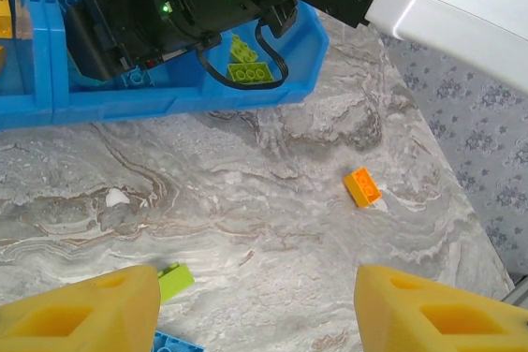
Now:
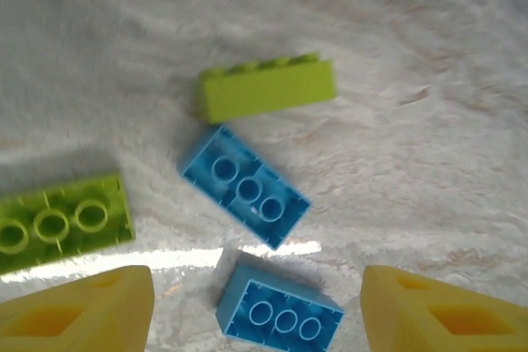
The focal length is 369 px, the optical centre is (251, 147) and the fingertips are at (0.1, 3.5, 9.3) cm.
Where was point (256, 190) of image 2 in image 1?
out of view
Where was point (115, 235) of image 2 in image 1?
out of view
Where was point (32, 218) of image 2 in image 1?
out of view
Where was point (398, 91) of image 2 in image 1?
[235, 259]
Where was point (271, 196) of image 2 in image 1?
out of view
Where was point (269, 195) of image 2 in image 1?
out of view
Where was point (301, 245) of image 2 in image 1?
out of view
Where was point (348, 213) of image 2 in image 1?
[235, 347]
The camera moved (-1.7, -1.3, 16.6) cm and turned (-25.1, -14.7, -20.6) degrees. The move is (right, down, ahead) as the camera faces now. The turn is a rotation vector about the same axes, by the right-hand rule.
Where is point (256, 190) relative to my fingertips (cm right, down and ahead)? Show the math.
Match in image 1: out of view, so can't triangulate
Depth by eye ≈ 18.2 cm
Right of the camera = (x - centre x) * depth / focal length = (256 - 251) * 18.2 / 369 = 0.2 cm
Down from the camera = (y - centre y) * depth / focal length = (190 - 147) * 18.2 / 369 = 2.1 cm
From the fingertips = (right, down, depth) - fingertips = (0.2, 2.1, 18.2) - (0.1, 3.5, 9.3) = (0.1, -1.4, 8.9) cm
Would closing now pinch that exact spot? no
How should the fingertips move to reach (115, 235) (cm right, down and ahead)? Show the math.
Match in image 1: out of view, so can't triangulate
Depth by eye ≈ 16.5 cm
Right of the camera = (x - centre x) * depth / focal length = (115 - 251) * 16.5 / 369 = -6.1 cm
Down from the camera = (y - centre y) * depth / focal length = (235 - 147) * 16.5 / 369 = 3.9 cm
From the fingertips = (right, down, depth) - fingertips = (-6.1, 3.9, 16.5) - (0.1, 3.5, 9.3) = (-6.2, 0.4, 7.2) cm
Would closing now pinch that exact spot? no
